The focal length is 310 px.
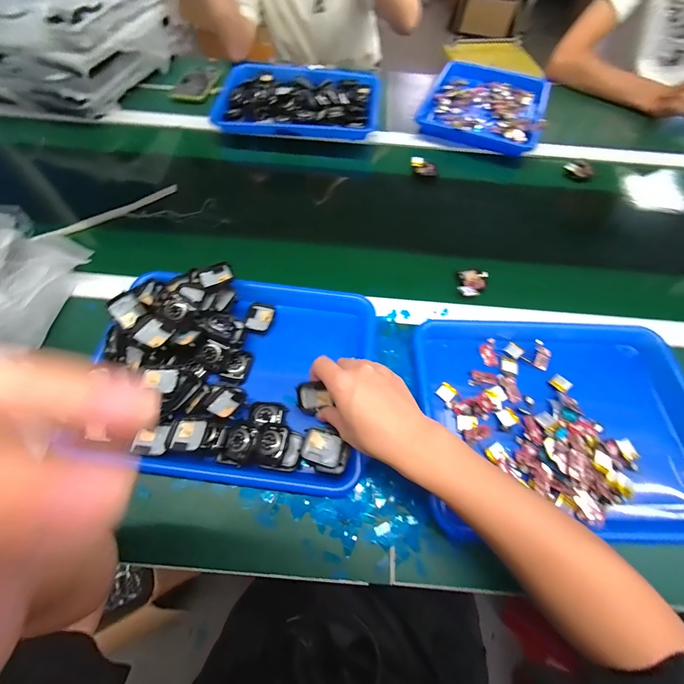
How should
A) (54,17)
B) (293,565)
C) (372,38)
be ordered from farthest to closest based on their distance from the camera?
(372,38)
(54,17)
(293,565)

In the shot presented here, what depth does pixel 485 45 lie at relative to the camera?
1794 millimetres

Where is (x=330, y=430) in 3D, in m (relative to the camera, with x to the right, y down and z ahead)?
(-0.013, 0.098, 0.346)

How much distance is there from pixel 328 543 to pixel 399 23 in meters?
0.927

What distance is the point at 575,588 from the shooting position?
0.217 m

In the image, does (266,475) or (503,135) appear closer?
(266,475)

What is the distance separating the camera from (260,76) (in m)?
0.682

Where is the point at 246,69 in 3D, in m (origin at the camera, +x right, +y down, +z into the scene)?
(-0.211, -0.599, 0.685)

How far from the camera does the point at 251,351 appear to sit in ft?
1.333

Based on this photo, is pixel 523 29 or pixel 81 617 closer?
pixel 81 617

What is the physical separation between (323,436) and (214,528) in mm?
150

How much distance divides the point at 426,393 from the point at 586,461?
0.599ft

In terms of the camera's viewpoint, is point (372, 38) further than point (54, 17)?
Yes

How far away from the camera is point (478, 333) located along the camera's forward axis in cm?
42.4

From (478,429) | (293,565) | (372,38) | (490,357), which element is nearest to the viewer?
(293,565)

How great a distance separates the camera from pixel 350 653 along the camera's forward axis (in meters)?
0.366

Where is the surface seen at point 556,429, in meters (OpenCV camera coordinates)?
(0.250, 0.102, 0.362)

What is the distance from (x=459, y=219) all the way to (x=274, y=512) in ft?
2.042

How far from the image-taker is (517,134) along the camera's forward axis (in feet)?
2.091

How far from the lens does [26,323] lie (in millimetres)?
377

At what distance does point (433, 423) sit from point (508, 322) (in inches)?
9.10

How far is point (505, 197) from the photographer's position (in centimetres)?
60.2

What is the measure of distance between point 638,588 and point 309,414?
303 mm
